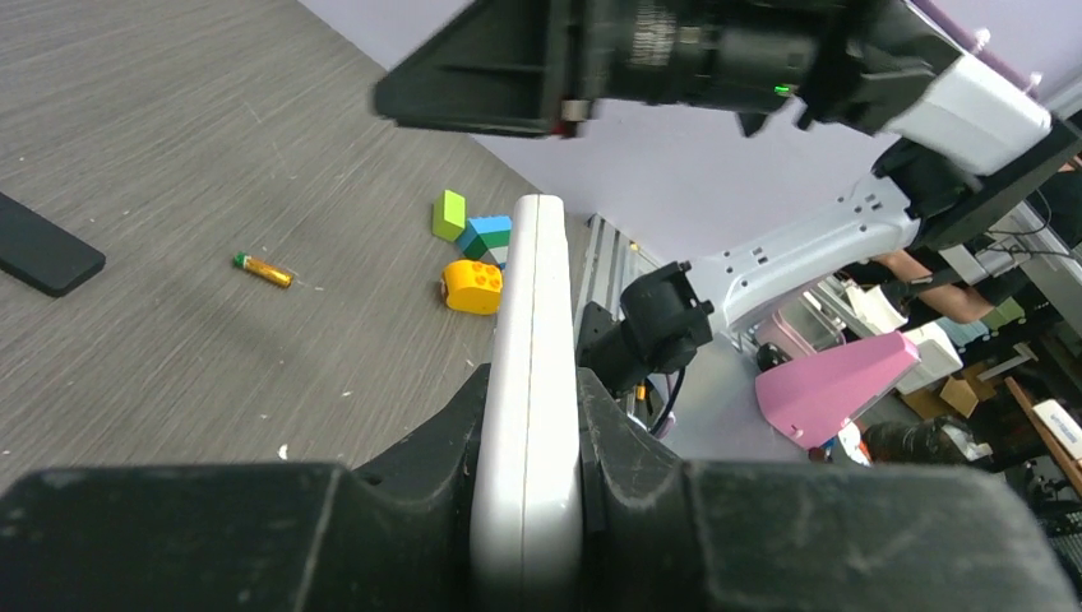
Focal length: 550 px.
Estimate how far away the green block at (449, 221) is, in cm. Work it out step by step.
Physical size ~ 5.5 cm
Edge pixels: (449, 190), (449, 240)
Size in the image = 240 - 190 = 50 px
Depth = focal length * physical size / size in the image = 550 * 5.5 / 50 = 60.5 cm
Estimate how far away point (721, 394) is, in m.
0.752
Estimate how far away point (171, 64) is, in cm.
49.0
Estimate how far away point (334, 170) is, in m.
0.543
